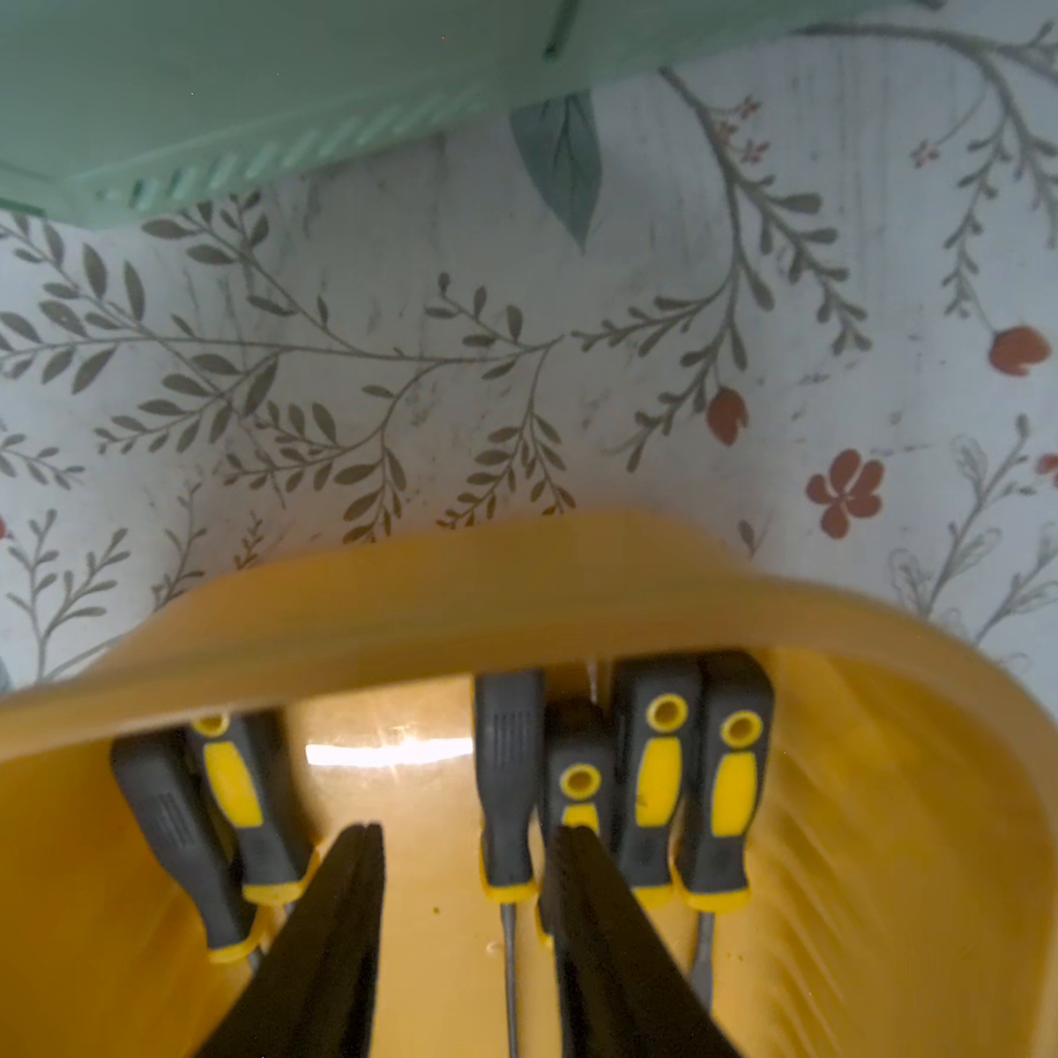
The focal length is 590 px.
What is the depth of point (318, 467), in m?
0.124
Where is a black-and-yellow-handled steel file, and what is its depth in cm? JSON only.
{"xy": [149, 765], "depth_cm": 12.1}
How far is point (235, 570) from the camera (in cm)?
13.0
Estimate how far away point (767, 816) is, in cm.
14.3
